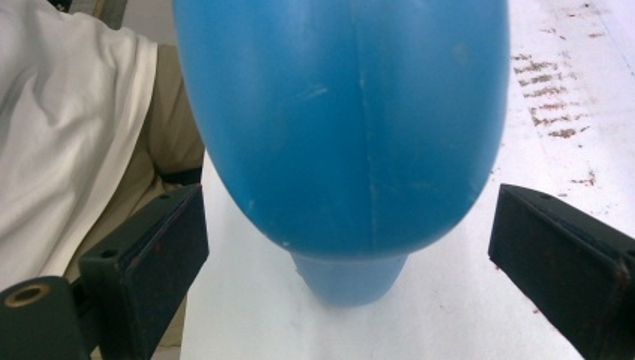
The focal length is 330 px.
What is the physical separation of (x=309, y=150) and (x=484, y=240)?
0.605ft

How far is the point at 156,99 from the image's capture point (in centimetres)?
38.9

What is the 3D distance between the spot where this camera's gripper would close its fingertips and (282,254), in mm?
99

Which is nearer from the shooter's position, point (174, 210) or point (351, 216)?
point (351, 216)

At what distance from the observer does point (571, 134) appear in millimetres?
212

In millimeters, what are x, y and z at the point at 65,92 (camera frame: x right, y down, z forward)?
(-236, -82, 302)

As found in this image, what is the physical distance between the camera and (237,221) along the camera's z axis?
20.9cm

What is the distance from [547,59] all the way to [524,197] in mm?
217

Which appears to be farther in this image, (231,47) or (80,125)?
(80,125)

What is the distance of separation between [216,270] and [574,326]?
17.5cm

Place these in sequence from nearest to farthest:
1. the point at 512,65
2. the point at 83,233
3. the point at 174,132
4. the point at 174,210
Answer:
the point at 174,210, the point at 512,65, the point at 83,233, the point at 174,132

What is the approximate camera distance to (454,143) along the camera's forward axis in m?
0.042

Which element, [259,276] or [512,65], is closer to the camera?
[259,276]

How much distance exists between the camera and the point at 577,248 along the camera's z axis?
0.065 metres

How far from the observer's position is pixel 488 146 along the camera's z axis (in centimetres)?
4.5

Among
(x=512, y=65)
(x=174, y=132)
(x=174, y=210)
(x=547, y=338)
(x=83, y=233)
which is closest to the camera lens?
(x=174, y=210)

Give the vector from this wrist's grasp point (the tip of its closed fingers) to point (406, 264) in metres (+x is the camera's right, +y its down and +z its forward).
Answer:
(0.043, 0.043, 0.077)

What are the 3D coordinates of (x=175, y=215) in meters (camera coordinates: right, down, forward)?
(-0.033, 0.008, 0.077)

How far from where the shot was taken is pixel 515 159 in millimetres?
209

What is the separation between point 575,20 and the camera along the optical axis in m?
0.250

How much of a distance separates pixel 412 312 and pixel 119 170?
0.313 m

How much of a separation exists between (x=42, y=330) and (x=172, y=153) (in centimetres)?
39.4

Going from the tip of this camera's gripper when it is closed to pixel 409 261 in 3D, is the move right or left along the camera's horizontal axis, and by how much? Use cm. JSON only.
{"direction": "right", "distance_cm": 4.5}

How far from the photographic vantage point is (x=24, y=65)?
28.9 centimetres

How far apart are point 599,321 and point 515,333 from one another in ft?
0.432

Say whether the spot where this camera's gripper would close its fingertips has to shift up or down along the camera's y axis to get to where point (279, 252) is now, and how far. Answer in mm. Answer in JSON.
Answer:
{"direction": "down", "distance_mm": 38}

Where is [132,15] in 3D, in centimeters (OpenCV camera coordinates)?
(-74.1, -65.8, 129.7)
